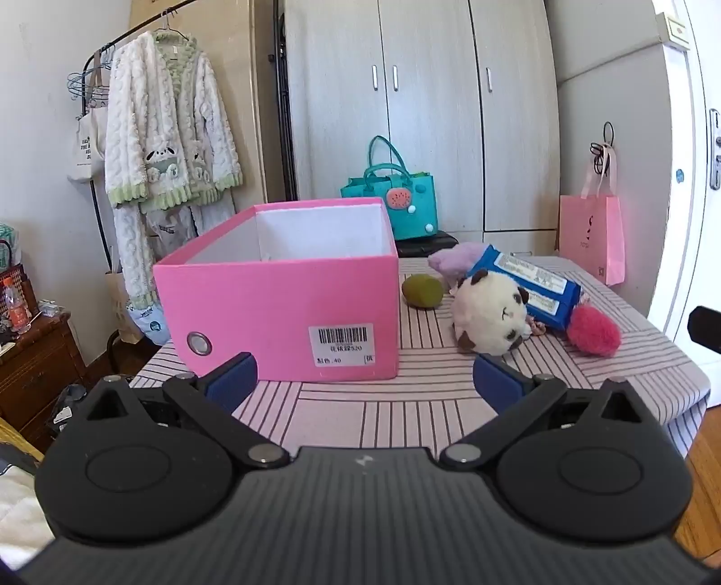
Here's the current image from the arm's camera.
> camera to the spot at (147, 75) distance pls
It's 0.779m away.
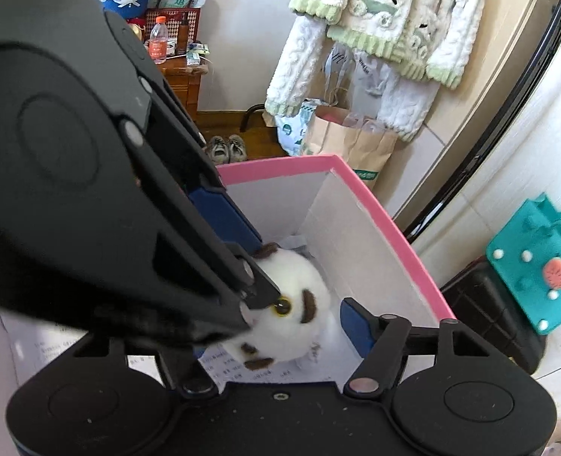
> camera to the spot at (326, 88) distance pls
It's 1.185m away.
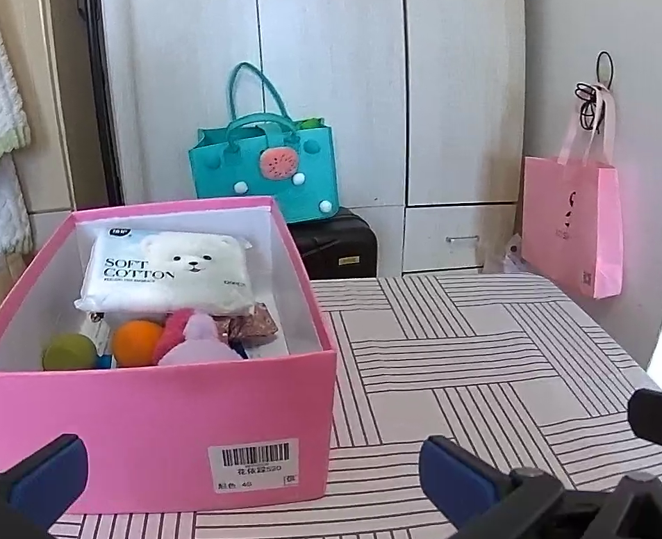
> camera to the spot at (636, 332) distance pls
It's 0.901m away.
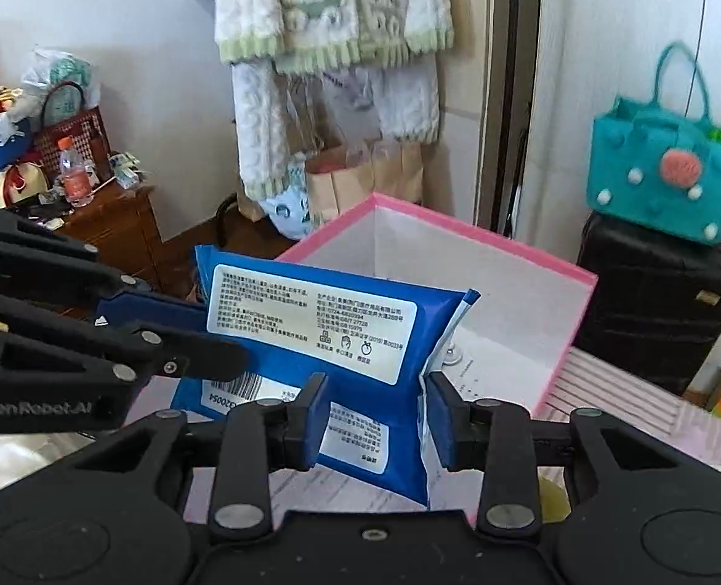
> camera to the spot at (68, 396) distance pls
It's 0.100m away.
